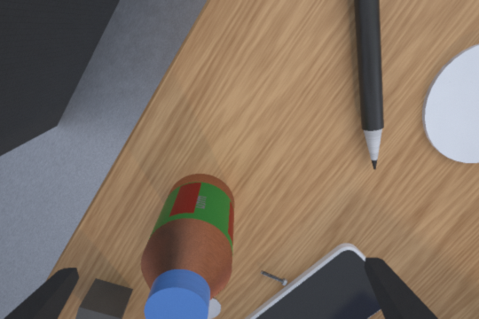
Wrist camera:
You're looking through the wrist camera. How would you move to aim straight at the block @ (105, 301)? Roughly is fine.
Left by 103 millimetres, down by 126 millimetres.

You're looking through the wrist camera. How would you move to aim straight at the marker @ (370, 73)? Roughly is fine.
Right by 87 millimetres, up by 46 millimetres.

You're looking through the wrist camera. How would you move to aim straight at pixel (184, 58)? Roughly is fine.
Left by 32 millimetres, up by 54 millimetres.

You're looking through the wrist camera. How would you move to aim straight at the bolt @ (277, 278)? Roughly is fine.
Right by 33 millimetres, down by 122 millimetres.

